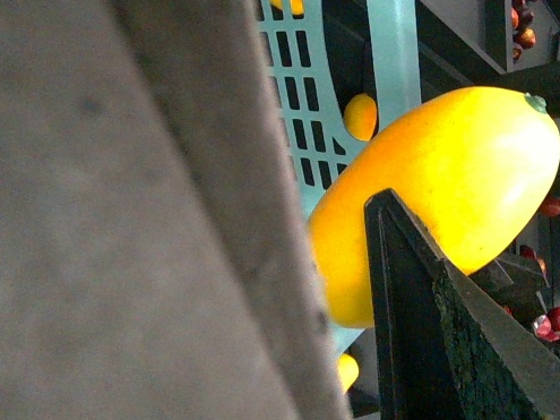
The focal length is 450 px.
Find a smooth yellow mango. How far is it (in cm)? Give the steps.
Pixel: (471, 160)
Opposite edges: (392, 123), (471, 272)
Size in pixels = √((471 − 392)² + (272 − 123)²) = 169 px
Real size ≈ 4.6 cm
Distance = focal length × real size / size in pixels = 450 × 4.6 / 169 = 12.2 cm
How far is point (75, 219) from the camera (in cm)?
6.5
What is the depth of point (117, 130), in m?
0.071
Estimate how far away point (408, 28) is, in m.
0.208
